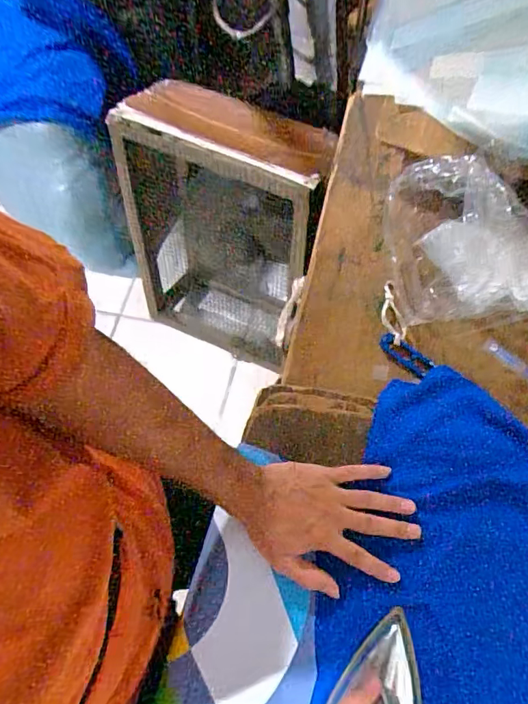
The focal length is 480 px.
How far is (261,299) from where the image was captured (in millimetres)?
1497

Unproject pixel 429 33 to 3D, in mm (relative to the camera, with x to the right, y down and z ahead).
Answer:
(253, -470, 719)

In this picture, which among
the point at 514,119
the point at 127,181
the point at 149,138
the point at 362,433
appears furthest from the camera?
the point at 127,181

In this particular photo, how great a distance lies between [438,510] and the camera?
0.48 meters

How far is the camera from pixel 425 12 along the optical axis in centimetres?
72.5

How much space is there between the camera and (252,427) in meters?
0.55

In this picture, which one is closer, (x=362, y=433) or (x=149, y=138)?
(x=362, y=433)

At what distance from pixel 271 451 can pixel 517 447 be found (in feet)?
0.92

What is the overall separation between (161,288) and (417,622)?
1215 millimetres

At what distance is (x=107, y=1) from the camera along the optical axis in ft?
4.19

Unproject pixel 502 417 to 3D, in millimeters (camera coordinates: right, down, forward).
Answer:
(282, 79, 525)

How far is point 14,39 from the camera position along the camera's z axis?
127.8cm

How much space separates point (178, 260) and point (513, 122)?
99.2 cm

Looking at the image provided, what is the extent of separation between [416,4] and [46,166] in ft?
3.17

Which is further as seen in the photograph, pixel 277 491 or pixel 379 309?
pixel 379 309

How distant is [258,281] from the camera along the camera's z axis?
145.3 centimetres

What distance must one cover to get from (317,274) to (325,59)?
125.6 cm

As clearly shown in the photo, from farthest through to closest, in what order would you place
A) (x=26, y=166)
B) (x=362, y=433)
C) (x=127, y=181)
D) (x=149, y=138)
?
(x=26, y=166) > (x=127, y=181) > (x=149, y=138) > (x=362, y=433)

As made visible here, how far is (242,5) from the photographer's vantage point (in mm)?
1419

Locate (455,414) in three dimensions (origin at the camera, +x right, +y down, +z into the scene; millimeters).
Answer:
(227, 75, 532)

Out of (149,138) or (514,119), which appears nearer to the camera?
(514,119)

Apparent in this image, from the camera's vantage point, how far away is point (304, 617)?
476mm

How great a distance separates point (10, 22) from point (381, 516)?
55.35 inches
